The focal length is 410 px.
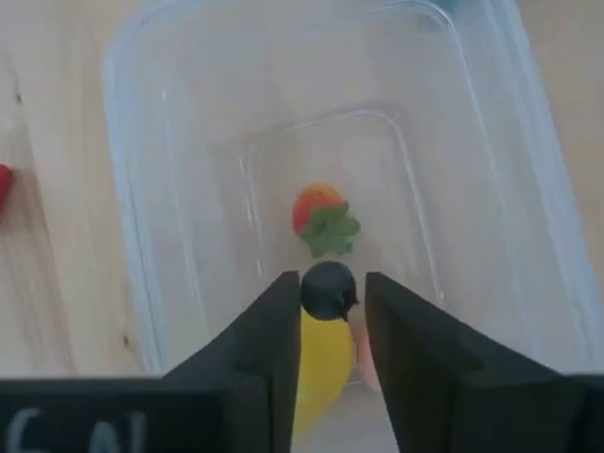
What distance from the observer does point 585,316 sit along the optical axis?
17.8 cm

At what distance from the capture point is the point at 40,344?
0.204 m

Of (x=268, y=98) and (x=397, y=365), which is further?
(x=268, y=98)

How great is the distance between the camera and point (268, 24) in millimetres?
205

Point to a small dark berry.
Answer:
(329,290)

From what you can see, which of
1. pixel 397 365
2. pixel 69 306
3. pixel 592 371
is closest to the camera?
pixel 397 365

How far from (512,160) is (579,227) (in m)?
0.042

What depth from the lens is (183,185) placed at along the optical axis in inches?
8.02

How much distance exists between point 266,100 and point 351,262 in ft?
0.298

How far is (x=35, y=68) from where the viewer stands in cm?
21.8

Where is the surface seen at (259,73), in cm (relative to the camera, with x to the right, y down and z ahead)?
(-2.1, -7.7, 20.4)

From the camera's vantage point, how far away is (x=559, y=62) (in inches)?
7.43

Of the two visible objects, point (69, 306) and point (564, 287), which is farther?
point (69, 306)

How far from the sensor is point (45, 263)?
0.208 meters

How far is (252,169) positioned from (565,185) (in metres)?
0.146

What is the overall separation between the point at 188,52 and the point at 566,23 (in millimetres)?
186

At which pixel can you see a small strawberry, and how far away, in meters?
[321, 215], 0.192 meters

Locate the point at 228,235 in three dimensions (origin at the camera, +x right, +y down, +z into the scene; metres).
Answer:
(-0.036, 0.005, 0.199)

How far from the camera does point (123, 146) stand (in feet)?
0.686

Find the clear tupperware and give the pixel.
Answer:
(126,189)
